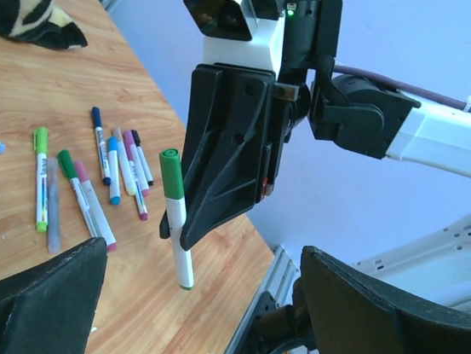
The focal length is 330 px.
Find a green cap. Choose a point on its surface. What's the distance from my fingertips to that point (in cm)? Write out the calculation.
Where the fingertips would meet: pixel (202, 249), depth: about 14.9 cm
Green cap: pixel (170, 165), depth: about 19.3 cm
Ahead = object depth - fingertip depth = 19.3 - 14.9 = 4.4 cm
Right of the fingertips: about -1.8 cm
Down from the fingertips: about -4.3 cm
Distance = sqrt(ahead^2 + right^2 + down^2) = sqrt(4.4^2 + (-1.8)^2 + (-4.3)^2) = 6.4 cm
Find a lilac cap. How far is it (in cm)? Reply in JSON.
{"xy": [80, 166], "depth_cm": 41.0}
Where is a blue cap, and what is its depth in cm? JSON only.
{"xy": [97, 119], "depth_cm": 49.1}
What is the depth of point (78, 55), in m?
0.56
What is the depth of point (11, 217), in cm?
31.7
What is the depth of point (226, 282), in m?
0.54
